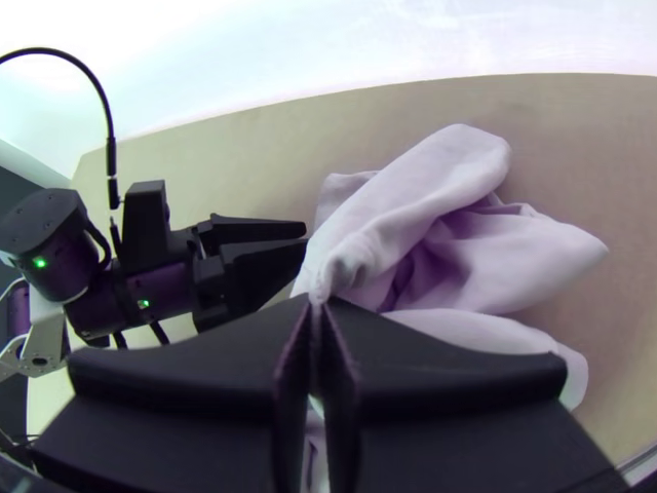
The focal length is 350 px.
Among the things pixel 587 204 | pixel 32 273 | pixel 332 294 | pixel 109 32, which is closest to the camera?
pixel 332 294

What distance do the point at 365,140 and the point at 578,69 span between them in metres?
0.220

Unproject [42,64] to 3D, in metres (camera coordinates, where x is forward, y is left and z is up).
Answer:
(0.370, 0.464, 0.281)

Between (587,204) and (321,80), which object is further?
(321,80)

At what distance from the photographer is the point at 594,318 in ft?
0.602

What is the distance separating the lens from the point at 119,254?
8.68 inches

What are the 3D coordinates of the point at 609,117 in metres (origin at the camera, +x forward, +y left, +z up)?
(0.202, -0.228, 0.095)

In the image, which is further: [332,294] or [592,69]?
[592,69]

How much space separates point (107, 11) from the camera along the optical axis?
28.1 cm

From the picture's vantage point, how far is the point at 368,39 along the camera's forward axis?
0.300 metres

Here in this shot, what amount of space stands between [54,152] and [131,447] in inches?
40.76

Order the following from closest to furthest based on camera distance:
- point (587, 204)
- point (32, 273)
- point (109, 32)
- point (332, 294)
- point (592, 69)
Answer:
point (332, 294), point (32, 273), point (587, 204), point (592, 69), point (109, 32)

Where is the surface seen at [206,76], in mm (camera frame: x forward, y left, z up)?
(393, 155, 214)

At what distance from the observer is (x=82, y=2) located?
260 mm

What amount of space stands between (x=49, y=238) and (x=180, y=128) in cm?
35.4

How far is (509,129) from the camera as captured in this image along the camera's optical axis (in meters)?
0.246

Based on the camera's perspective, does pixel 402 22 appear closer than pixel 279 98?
Yes

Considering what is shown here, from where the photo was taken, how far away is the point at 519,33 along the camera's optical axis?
0.242 m

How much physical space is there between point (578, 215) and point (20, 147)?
125.9 cm

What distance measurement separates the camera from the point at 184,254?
24.0 centimetres

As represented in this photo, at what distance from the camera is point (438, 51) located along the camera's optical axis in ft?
0.959

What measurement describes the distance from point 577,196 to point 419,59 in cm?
20.3

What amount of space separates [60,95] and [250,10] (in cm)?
45.5
